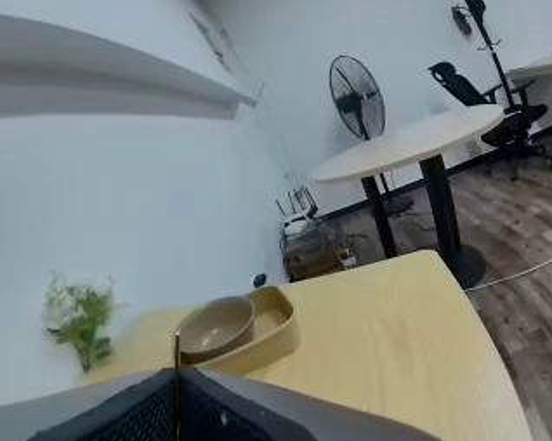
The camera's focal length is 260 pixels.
distance from camera to the point at 299,98? Answer in cm. Digits only.
267.4
Can you measure the point at 299,98 to the point at 32,362? Answer in cm. Digits only.
289.7
How far off is the point at 32,362 from whoever took this picture? Answer in cm. Digits only.
27.6
how about the point at 37,120, is it farther than 28 cm from the camera
Write 1 for yes and 0 for no.
1
Measure how far the point at 37,120 and the point at 124,299 are from each other. Answer in cm. Digits only.
50.0
the depth at the point at 167,25? Answer in cm. Digits only.
112.2
